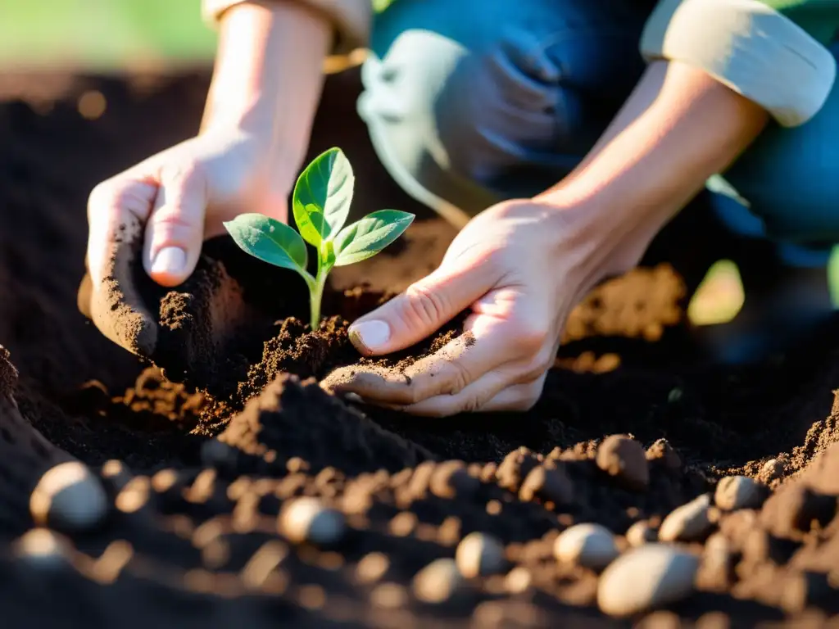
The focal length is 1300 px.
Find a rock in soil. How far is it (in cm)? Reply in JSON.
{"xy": [646, 580], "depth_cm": 54.4}
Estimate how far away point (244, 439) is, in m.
0.645
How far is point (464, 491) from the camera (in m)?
0.618
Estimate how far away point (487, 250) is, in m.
0.788
